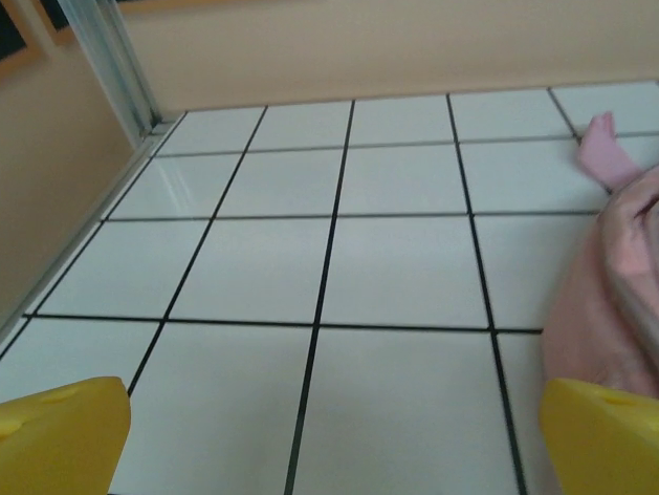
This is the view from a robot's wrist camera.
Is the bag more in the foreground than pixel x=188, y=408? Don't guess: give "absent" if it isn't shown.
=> yep
